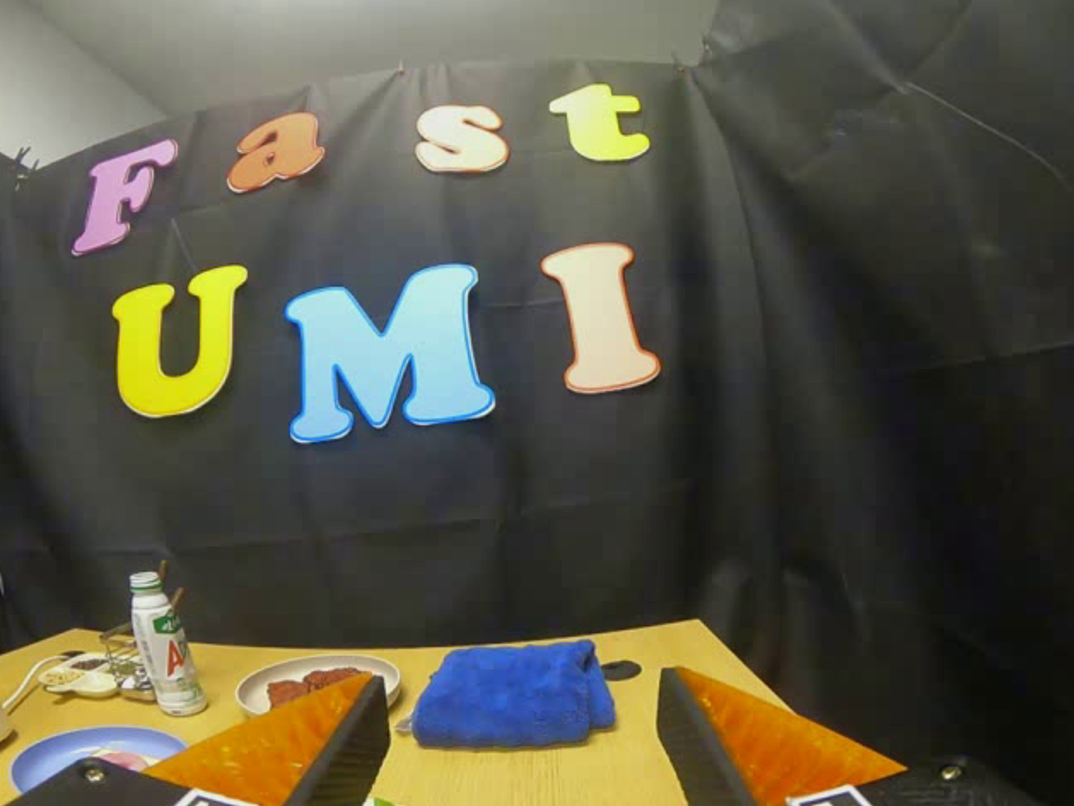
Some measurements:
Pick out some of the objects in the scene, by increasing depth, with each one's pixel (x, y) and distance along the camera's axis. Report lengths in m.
blue towel: [548, 694], 0.478 m
white bottle: [163, 648], 0.510 m
colorful foam letter: [144, 388], 0.900 m
colorful foam letter: [427, 333], 0.911 m
colorful foam letter: [123, 181], 0.913 m
colorful foam letter: [610, 356], 0.923 m
colorful foam letter: [287, 146], 0.943 m
colorful foam letter: [456, 139], 0.954 m
colorful foam letter: [591, 111], 0.969 m

